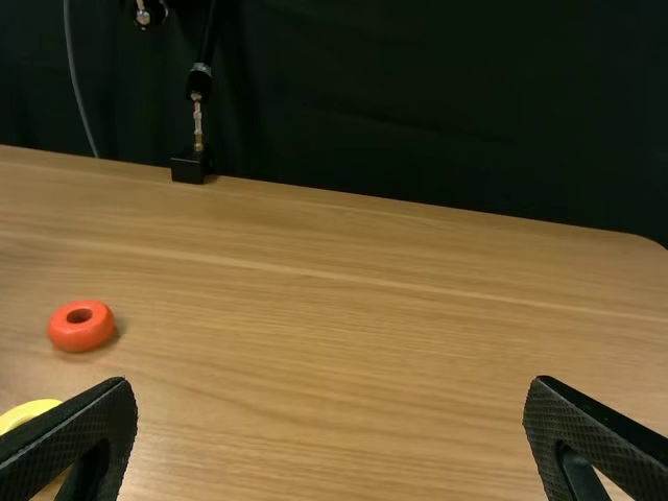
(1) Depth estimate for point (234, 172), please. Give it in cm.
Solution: 74 centimeters
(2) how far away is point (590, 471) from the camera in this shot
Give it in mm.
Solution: 80 millimeters
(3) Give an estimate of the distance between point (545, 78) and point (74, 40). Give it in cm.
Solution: 73 centimeters
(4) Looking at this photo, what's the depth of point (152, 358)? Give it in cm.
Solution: 30 centimeters
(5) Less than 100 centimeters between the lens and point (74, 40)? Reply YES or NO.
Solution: YES
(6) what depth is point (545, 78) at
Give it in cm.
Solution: 60 centimeters
